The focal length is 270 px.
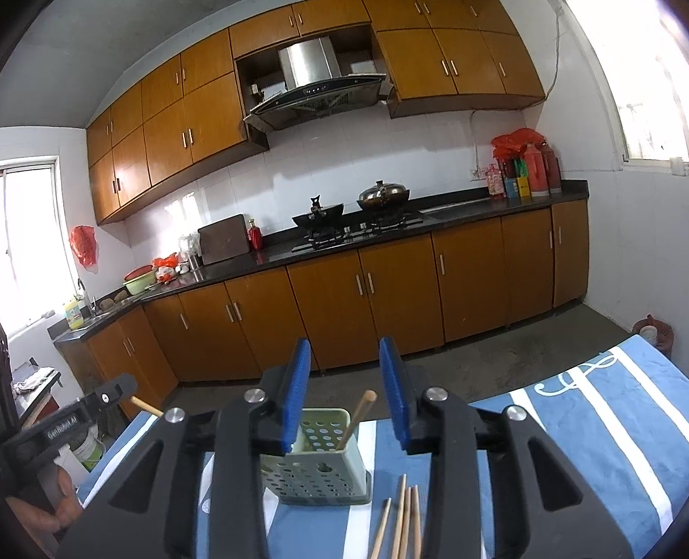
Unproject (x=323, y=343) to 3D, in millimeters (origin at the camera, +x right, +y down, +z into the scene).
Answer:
(-120, 360, 1488)

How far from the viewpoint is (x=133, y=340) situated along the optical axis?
132.2cm

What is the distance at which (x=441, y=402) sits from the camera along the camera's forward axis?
0.234 feet

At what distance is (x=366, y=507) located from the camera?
0.817 ft

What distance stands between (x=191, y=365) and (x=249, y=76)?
209.1cm

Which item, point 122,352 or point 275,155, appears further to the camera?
point 275,155

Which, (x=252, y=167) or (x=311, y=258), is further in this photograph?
(x=252, y=167)

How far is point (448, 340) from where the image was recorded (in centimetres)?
146.4

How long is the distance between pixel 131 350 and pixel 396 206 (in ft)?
6.16

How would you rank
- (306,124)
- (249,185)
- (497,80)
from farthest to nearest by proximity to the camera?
(249,185) → (306,124) → (497,80)

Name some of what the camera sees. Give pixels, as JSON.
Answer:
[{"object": "blue striped cloth", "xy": [610, 414]}]

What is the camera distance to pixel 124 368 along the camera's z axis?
3.873ft

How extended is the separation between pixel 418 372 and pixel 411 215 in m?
1.60

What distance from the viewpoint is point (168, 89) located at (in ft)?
4.01

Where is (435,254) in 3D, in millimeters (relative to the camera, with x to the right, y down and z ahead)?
(458, -126, 1310)

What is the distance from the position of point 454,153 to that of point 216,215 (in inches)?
71.47

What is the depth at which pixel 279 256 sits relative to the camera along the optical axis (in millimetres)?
1447

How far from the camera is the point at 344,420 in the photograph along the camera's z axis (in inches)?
10.24
